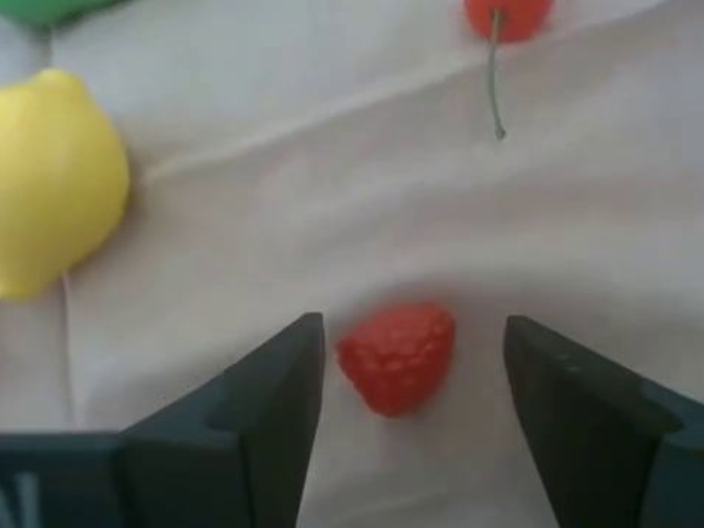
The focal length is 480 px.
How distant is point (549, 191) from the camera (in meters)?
0.12

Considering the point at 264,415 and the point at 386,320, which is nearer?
the point at 264,415

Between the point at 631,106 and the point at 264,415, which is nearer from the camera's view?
the point at 264,415

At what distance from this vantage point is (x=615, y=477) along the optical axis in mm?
64

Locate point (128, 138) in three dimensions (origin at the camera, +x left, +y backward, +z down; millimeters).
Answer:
(73, -158, -41)

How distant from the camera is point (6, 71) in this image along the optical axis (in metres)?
0.18

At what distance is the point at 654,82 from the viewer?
4.78 inches

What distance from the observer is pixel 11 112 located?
12.1cm

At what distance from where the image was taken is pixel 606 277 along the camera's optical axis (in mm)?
112

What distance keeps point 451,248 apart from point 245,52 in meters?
0.10

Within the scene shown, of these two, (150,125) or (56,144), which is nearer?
(56,144)

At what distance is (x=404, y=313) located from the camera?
0.11m

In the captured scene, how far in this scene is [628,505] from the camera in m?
0.06

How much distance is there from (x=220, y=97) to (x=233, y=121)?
0.42 inches

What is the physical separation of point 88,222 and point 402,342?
0.295ft

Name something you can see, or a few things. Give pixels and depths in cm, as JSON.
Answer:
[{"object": "small red strawberry", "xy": [399, 357], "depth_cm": 10.5}]

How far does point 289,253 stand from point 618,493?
0.10m

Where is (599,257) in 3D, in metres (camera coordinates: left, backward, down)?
(-0.060, -0.113, -0.002)
